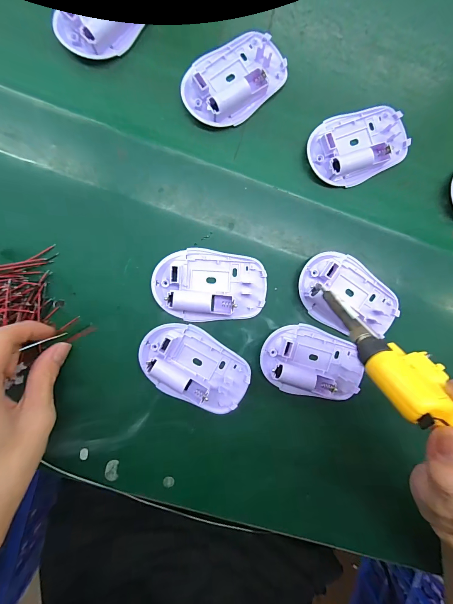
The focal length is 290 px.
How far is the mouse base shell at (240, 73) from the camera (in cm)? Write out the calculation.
Edges: (188, 111), (279, 50)
Actual size ≈ 9.4 cm
Apparent size = √((279 − 188)² + (111 − 50)²) = 110 px
Distance from the camera = focal length × actual size ÷ apparent size = 290 × 9.4 ÷ 110 = 24.8 cm
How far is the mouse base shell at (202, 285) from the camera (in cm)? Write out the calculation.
Edges: (150, 285), (267, 285)
Actual size ≈ 10.1 cm
Apparent size = 267 − 150 = 117 px
Distance from the camera = focal length × actual size ÷ apparent size = 290 × 10.1 ÷ 117 = 25.0 cm
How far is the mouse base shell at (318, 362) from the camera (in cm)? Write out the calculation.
Edges: (260, 365), (362, 365)
Actual size ≈ 9.2 cm
Apparent size = 362 − 260 = 102 px
Distance from the camera = focal length × actual size ÷ apparent size = 290 × 9.2 ÷ 102 = 26.2 cm
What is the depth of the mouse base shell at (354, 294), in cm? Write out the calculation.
Edges: (304, 265), (388, 329)
Actual size ≈ 9.6 cm
Apparent size = √((388 − 304)² + (329 − 265)²) = 106 px
Distance from the camera = focal length × actual size ÷ apparent size = 290 × 9.6 ÷ 106 = 26.3 cm
